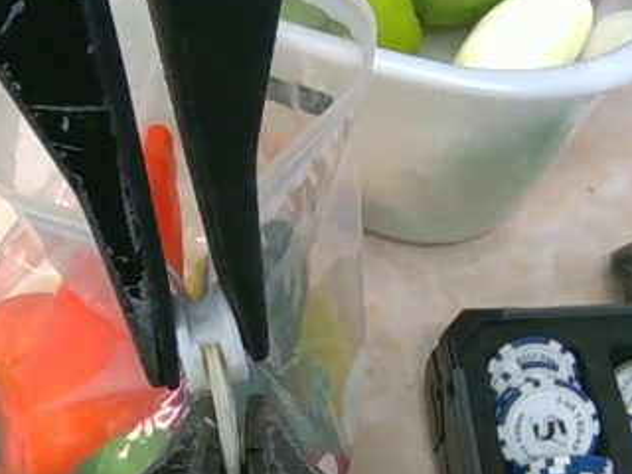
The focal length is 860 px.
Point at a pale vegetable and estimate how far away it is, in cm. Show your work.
Position in the image: (528, 34)
Edges: (478, 23), (591, 23)
Size in pixels = 591 − 478 = 113 px
Actual size ≈ 6.1 cm
Distance = focal length × actual size ÷ size in pixels = 860 × 6.1 ÷ 113 = 46.4 cm
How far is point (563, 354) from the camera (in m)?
0.34
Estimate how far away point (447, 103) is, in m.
0.30
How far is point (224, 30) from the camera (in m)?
0.09
